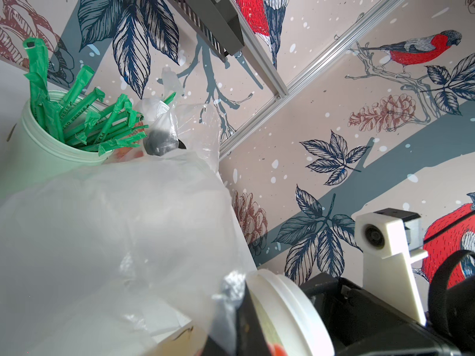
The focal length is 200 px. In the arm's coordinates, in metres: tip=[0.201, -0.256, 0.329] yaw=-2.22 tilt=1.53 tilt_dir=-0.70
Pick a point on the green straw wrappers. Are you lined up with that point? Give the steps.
Green straw wrappers: at (93, 123)
Spot straight below the gripper: (232, 287)
Offset right in the image ≈ -0.124 m
Offset up in the image ≈ 0.181 m
Image right, in the arm's axes = (cos(yaw), sin(yaw)) = (cos(-2.22), sin(-2.22)) = (-0.605, -0.797)
Image up, in the arm's axes = (-sin(yaw), cos(yaw)) = (0.797, -0.605)
Move = offset right × image right + offset up × image up = -0.124 × (-0.605, -0.797) + 0.181 × (0.797, -0.605) = (0.219, -0.011) m
New position = tip + move = (0.201, -0.256) + (0.219, -0.011) = (0.420, -0.267) m
Length of the move = √(0.219² + (-0.011)²) = 0.219 m
Lined up (within 0.02 m)? 0.219 ≥ 0.02, so no
